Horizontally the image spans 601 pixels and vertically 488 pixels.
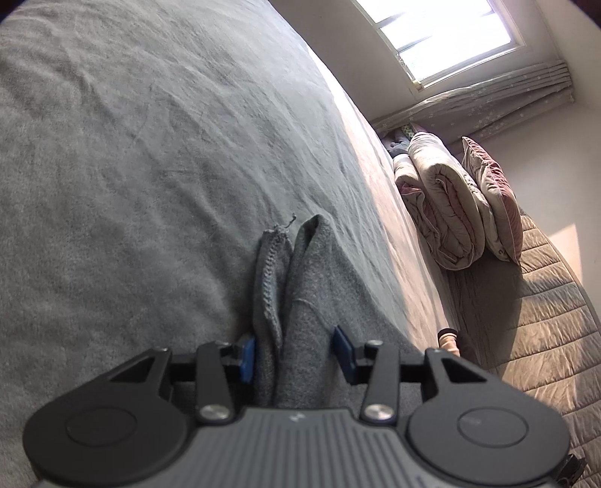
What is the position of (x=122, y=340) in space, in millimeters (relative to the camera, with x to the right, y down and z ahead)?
(-66, 29, 89)

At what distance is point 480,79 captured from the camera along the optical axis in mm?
1618

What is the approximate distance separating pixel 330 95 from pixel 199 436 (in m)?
0.856

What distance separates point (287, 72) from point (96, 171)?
19.50 inches

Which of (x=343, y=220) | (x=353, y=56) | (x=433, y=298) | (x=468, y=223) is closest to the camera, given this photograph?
(x=343, y=220)

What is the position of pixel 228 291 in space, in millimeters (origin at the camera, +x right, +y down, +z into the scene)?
(-36, 14, 147)

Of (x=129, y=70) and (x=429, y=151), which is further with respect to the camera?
(x=429, y=151)

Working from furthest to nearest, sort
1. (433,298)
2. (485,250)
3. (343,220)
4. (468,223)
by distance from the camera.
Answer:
(485,250) > (468,223) > (433,298) > (343,220)

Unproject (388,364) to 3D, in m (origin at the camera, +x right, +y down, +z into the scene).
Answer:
(0.031, 0.034, 0.087)

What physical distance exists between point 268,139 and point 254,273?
16.0 centimetres

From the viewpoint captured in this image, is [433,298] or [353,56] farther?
[353,56]

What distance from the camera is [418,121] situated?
191.6 cm

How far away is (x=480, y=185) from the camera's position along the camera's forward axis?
104.1 cm

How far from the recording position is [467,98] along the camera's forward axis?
5.469ft

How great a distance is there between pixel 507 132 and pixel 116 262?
9.478 feet

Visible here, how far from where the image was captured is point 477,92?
160.6 cm

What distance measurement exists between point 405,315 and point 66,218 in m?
0.442

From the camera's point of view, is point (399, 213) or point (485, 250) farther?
point (485, 250)

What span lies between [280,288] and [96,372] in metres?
0.112

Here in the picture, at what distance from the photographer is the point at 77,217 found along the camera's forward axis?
8.7cm

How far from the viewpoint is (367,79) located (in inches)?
75.27

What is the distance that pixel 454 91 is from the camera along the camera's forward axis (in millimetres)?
1659

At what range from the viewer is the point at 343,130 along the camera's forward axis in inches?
24.23
